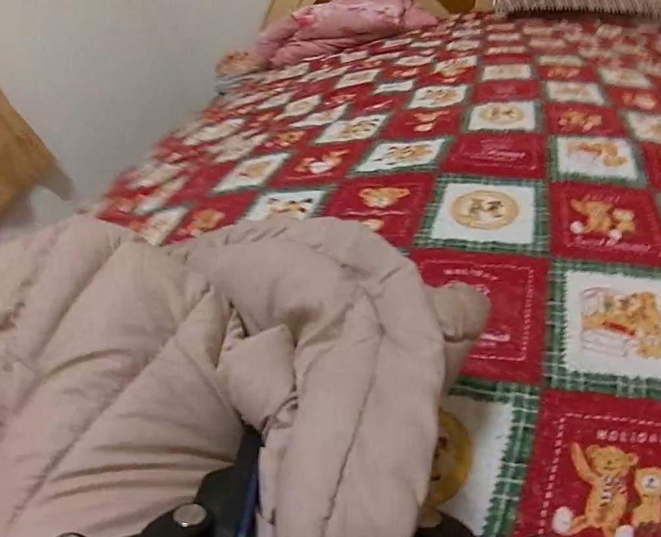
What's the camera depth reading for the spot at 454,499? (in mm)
136 mm
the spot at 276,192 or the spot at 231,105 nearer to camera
The spot at 276,192
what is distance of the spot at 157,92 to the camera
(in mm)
1803 mm
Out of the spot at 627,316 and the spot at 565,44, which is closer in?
The spot at 627,316
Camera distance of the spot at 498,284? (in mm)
218 mm
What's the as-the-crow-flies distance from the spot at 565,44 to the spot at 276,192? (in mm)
678 mm
